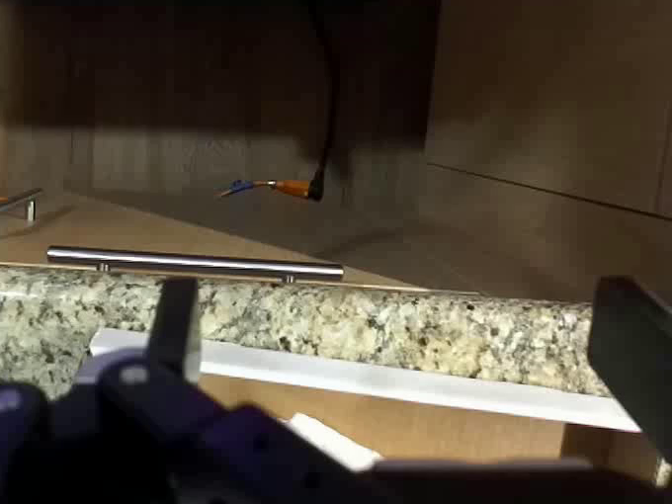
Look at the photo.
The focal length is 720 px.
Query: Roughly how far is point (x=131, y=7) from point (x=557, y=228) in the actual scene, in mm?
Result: 853 mm or so.
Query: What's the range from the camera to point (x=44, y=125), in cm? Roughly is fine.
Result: Around 123 cm.
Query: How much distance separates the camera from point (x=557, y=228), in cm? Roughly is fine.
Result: About 71 cm from the camera.
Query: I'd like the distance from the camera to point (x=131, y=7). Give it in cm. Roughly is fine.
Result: 121 cm.
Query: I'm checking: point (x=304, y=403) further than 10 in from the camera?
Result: Yep.
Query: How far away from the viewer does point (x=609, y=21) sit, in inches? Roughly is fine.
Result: 25 in.
